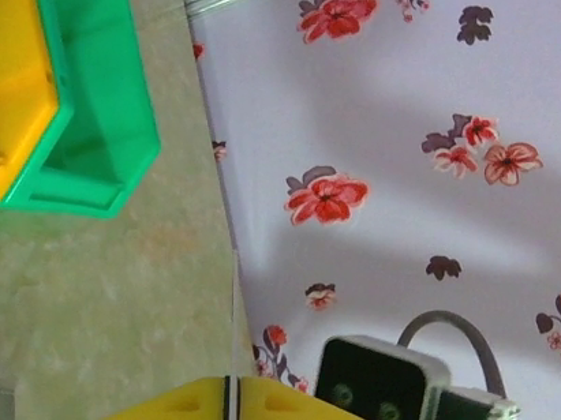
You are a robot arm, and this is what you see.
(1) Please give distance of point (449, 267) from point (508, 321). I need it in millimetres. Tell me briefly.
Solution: Roughly 93 millimeters in a straight line.
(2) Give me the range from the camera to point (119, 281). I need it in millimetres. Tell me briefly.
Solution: 431 millimeters or so.
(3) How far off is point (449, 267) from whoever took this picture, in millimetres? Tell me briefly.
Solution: Roughly 724 millimeters from the viewpoint.
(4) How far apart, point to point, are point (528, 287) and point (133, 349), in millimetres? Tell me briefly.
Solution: About 507 millimeters apart.
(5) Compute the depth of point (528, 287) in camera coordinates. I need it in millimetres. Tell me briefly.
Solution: Around 698 millimeters.
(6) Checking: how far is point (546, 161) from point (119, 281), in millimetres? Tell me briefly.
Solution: Straight line: 563 millimeters.
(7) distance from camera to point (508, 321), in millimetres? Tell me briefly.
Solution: Approximately 697 millimeters.
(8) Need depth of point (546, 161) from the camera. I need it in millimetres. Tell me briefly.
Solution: It's roughly 716 millimeters from the lens.
